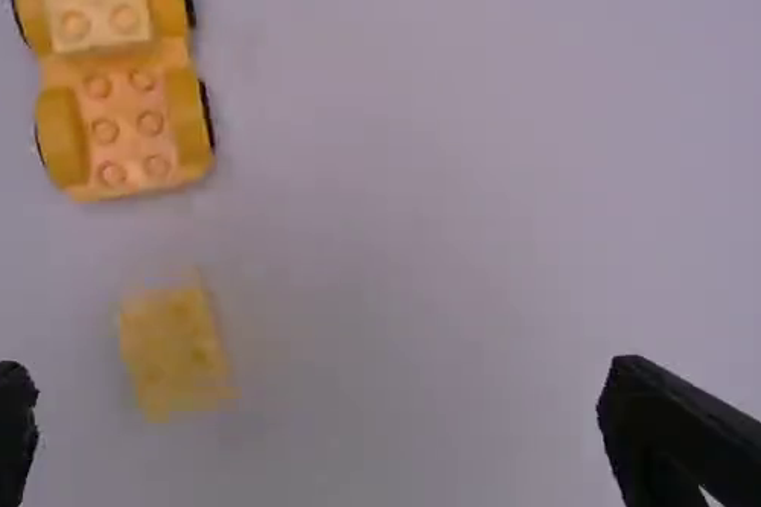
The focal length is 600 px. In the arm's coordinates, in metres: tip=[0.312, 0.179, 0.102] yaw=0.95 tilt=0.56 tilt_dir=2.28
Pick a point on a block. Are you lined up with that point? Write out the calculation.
Block: pixel (171, 349)
Where the gripper would land: (268, 296)
Error right in the image ~ -0.036 m
Error up in the image ~ -0.016 m
Image right, in the arm's axes = (cos(yaw), sin(yaw)) = (cos(0.95), sin(0.95)) = (0.582, 0.813)
Image up, in the arm's axes = (-sin(yaw), cos(yaw)) = (-0.813, 0.582)
Move = error right * image right + error up * image up = -0.036 * (0.582, 0.813) + (-0.016) * (-0.813, 0.582) = (-0.008, -0.039) m
Target = tip + move = (0.312, 0.179) + (-0.008, -0.039) = (0.304, 0.140) m
Length of the move = sqrt((-0.008)**2 + (-0.039)**2) = 0.040 m
Lined up (within 0.02 m)? 0.040 >= 0.02, so no
